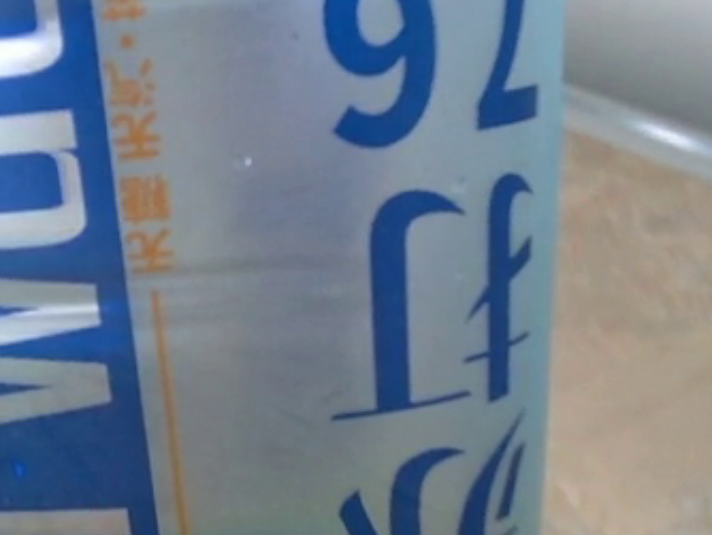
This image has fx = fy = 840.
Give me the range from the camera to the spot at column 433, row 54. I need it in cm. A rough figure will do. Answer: ~5 cm
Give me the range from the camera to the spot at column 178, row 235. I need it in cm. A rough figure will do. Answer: ~5 cm
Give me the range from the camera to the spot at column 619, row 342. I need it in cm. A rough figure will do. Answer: ~46 cm
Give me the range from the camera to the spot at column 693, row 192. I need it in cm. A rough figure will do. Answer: ~52 cm
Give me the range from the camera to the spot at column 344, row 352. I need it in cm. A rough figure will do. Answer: ~5 cm
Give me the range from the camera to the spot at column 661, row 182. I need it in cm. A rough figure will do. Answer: ~53 cm
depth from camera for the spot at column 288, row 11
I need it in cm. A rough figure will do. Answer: ~4 cm
